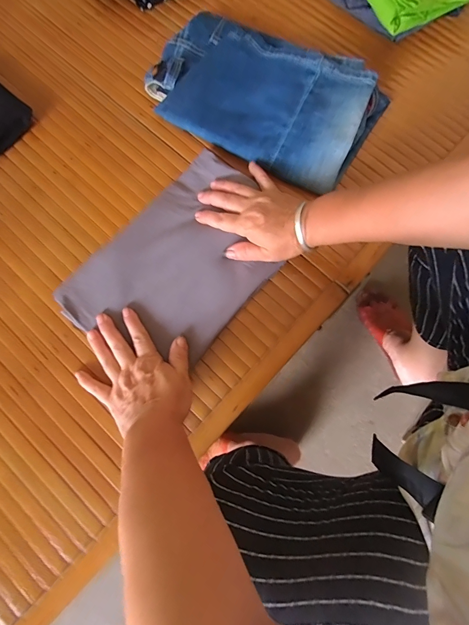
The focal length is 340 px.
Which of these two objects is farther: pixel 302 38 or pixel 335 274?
pixel 302 38

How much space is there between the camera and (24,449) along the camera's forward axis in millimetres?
386

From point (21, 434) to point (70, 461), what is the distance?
6.5cm

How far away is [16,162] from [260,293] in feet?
1.256

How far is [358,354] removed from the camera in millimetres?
732

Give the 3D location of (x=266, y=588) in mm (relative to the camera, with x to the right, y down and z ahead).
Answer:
(23, 204, 250)

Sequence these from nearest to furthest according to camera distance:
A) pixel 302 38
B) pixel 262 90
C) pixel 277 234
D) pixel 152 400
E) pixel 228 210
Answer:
1. pixel 152 400
2. pixel 277 234
3. pixel 228 210
4. pixel 262 90
5. pixel 302 38

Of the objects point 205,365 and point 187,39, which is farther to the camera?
point 187,39

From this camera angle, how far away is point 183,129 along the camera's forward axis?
1.560 feet

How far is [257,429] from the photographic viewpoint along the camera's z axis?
663 mm

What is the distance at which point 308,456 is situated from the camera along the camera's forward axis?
66.5cm

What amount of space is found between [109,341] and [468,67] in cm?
67.8

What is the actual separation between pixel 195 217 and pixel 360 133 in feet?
0.857

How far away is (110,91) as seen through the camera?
19.72 inches

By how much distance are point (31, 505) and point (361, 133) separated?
62.0cm

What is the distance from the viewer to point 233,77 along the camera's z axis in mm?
481

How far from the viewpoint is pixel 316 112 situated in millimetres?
449

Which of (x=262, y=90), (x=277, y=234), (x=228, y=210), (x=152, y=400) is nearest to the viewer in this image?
(x=152, y=400)

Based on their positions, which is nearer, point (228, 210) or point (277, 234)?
point (277, 234)

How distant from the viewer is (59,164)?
46.7cm

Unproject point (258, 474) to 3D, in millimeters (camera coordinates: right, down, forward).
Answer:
(24, 160, 332)

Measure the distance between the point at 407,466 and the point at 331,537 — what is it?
9.2 centimetres

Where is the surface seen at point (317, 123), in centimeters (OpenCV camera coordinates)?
(11.0, -25.0, 44.7)
